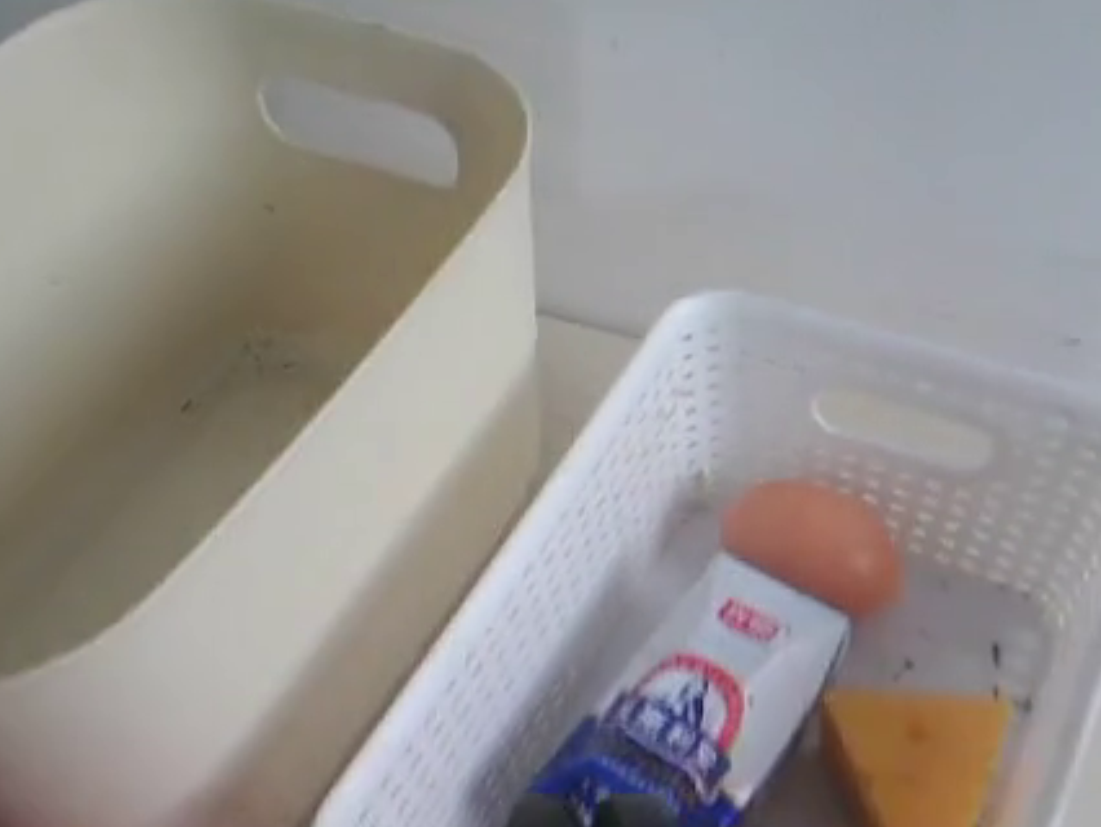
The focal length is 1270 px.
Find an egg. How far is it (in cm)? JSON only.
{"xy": [823, 541], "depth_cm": 37.9}
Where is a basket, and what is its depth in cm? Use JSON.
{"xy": [1024, 489], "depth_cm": 37.1}
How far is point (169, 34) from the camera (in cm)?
42.4
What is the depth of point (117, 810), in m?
0.308
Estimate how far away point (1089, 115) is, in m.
0.356
